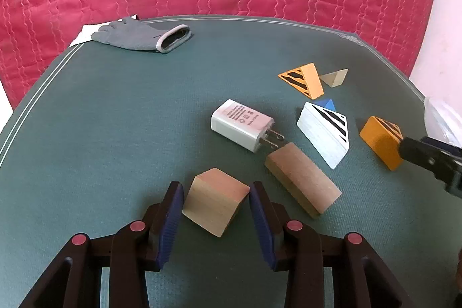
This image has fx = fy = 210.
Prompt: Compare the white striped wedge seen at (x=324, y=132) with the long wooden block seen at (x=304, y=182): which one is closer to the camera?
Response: long wooden block

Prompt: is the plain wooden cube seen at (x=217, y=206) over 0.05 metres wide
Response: Nope

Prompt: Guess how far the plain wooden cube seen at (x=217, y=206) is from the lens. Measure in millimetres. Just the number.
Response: 110

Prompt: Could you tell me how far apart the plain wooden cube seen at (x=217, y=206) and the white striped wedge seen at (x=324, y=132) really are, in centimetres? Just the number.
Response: 10.9

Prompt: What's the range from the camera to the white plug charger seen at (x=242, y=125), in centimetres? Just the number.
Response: 15.8

